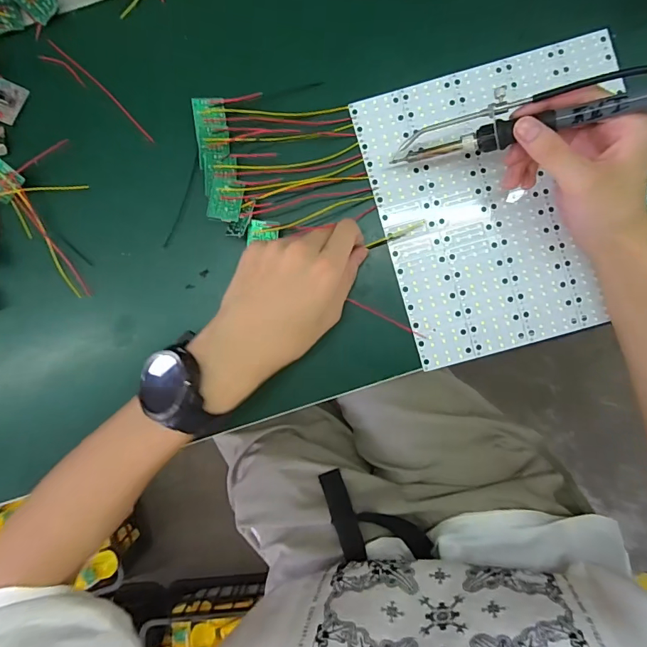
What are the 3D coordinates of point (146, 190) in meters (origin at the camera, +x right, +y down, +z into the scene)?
(-0.154, -0.118, 0.365)

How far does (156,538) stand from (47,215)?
1058mm

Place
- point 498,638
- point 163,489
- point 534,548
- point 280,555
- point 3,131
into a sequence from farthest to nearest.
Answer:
point 163,489
point 280,555
point 534,548
point 3,131
point 498,638

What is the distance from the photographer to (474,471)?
483mm

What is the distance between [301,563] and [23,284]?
0.392 metres

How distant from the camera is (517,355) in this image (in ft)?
3.770

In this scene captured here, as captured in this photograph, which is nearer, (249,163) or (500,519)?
(249,163)

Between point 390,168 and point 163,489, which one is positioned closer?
point 390,168

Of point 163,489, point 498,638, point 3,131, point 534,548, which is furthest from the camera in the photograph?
point 163,489

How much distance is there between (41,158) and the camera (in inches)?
14.14

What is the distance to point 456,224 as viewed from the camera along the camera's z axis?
0.351 metres

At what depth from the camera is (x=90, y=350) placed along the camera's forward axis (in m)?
0.379

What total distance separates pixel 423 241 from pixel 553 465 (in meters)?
0.390

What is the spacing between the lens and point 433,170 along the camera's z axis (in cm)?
34.9

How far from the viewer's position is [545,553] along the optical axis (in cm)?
43.4

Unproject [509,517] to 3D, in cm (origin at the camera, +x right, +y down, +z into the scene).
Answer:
(19.4, 19.8, 45.7)

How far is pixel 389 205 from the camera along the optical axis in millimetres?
353

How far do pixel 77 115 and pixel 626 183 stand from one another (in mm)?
437

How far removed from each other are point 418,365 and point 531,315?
104 mm

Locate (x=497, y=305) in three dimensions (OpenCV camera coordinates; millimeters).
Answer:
(148, -17, 355)

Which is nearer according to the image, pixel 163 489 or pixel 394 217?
pixel 394 217

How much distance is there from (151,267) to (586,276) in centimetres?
37.2

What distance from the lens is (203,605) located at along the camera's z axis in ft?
3.616
